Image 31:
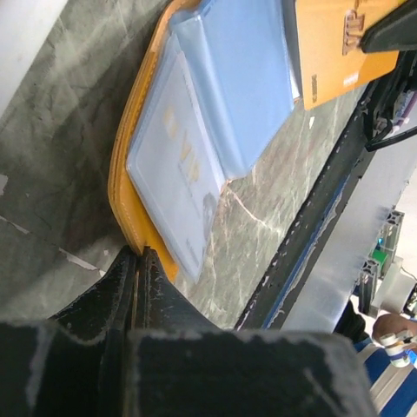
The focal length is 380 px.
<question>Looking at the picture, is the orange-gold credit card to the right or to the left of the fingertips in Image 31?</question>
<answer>right</answer>
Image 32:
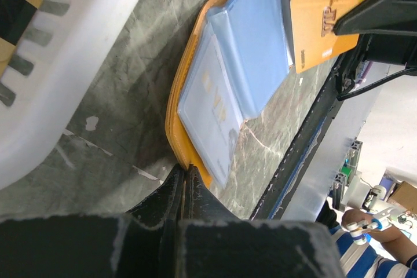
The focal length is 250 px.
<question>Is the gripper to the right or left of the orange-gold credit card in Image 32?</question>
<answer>left</answer>
